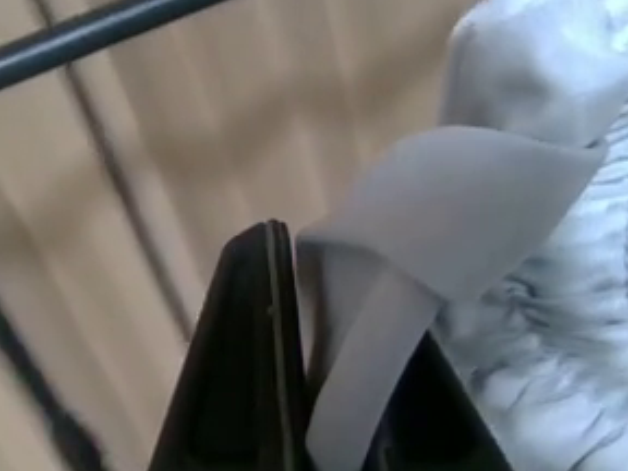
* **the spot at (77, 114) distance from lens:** 64.1 cm
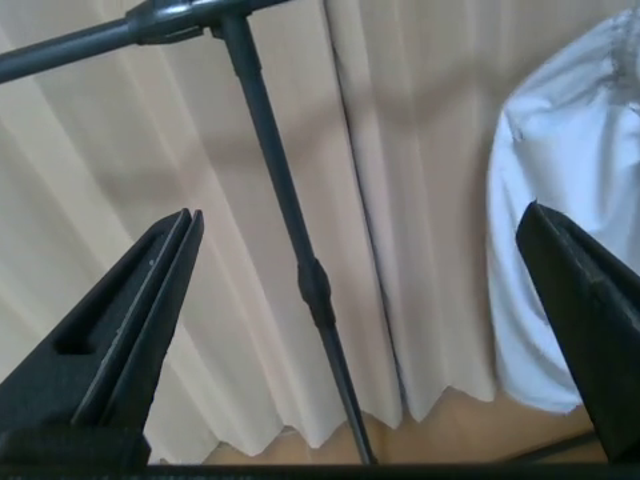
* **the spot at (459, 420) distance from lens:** 114.1 cm
